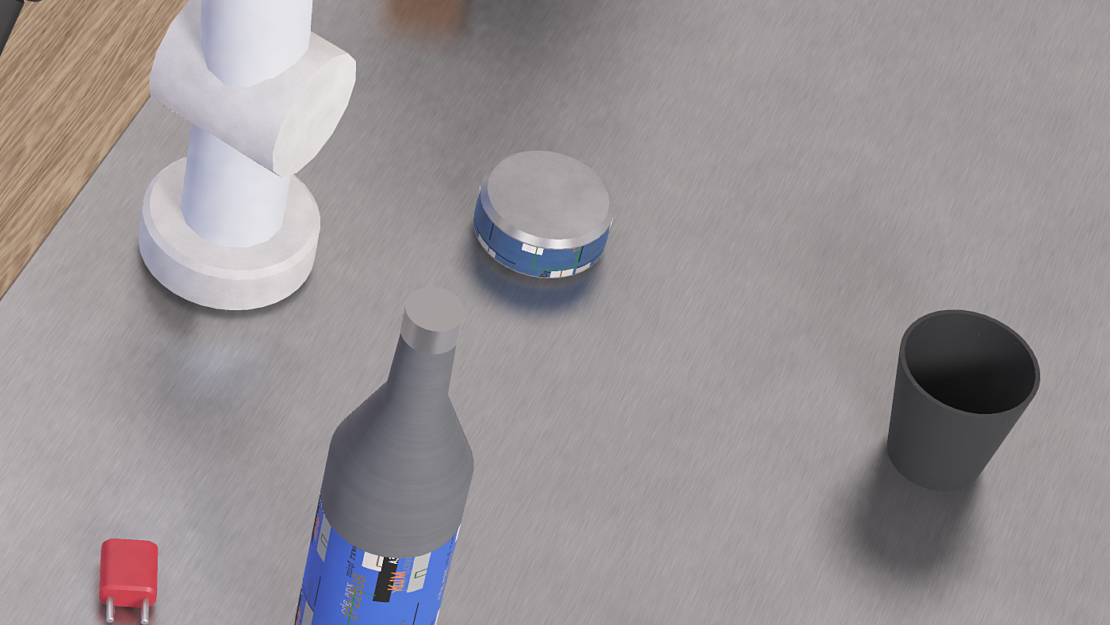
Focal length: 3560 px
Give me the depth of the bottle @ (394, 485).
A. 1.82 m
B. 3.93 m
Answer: A
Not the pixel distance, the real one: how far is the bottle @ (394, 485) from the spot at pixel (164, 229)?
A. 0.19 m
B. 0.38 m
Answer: B
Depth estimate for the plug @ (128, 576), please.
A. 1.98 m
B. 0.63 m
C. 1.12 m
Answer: A
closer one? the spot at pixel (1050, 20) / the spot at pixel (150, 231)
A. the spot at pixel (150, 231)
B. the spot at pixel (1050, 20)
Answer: A
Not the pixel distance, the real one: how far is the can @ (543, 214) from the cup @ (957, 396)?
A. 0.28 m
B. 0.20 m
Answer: A
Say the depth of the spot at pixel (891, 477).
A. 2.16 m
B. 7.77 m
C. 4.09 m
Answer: A
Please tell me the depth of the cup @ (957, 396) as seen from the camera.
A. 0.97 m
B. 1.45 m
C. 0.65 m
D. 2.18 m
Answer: D
